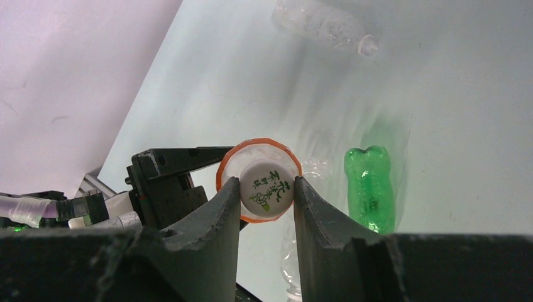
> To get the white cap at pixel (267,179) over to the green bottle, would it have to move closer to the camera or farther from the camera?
farther
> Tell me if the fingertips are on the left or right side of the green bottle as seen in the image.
left
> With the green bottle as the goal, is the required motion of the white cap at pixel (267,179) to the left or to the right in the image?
right
